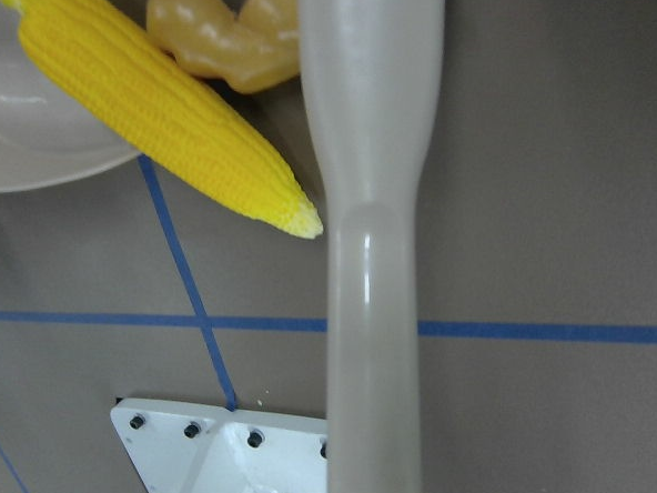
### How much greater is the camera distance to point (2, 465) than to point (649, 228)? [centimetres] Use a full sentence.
Measured from the camera, point (2, 465) sits behind point (649, 228) by 40.5 centimeters.

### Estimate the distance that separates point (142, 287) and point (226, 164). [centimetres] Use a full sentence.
From point (142, 287) to point (226, 164) it is 17.2 centimeters.

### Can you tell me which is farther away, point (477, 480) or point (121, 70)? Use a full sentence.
Out of point (477, 480) and point (121, 70), the one further from the camera is point (477, 480).

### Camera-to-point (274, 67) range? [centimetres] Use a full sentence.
Relative to the camera, point (274, 67) sits at a depth of 22.2 centimeters.

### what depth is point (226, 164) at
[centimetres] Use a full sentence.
Point (226, 164) sits 24.6 centimeters from the camera.

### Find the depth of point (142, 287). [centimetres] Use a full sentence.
Point (142, 287) is at a depth of 37.6 centimeters.

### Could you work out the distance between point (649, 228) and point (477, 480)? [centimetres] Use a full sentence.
The direct distance between point (649, 228) and point (477, 480) works out to 19.4 centimeters.

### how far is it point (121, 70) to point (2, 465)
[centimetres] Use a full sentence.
Measured in 3D, the distance from point (121, 70) to point (2, 465) is 61.7 centimeters.

